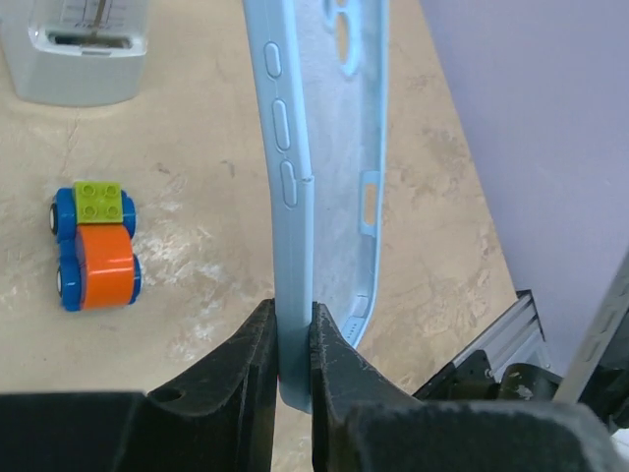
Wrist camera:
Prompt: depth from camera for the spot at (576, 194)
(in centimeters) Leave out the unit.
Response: 66.6

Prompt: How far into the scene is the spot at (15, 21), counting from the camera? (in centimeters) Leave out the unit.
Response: 29.6

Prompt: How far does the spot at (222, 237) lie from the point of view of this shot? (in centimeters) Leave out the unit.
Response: 41.8

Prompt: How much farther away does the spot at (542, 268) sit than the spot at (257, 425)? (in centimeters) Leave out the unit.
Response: 64.3

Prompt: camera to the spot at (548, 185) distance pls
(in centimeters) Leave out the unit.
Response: 69.2

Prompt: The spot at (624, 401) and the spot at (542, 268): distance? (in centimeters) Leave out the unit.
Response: 61.3

